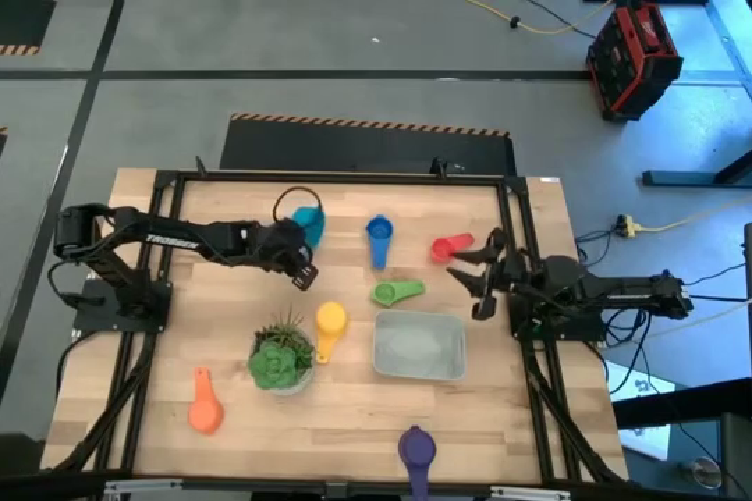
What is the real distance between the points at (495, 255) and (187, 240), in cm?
58.1
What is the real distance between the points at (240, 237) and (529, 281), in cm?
55.8
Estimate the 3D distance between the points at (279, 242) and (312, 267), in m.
0.12
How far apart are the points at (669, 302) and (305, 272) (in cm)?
73.3
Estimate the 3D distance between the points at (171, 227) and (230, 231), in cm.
11.0
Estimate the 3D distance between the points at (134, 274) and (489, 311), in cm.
69.8
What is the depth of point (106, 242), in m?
0.69
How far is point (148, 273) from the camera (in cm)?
94.7
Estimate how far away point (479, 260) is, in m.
0.90
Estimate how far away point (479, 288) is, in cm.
84.4
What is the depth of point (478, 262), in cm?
90.7
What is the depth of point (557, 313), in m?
0.91
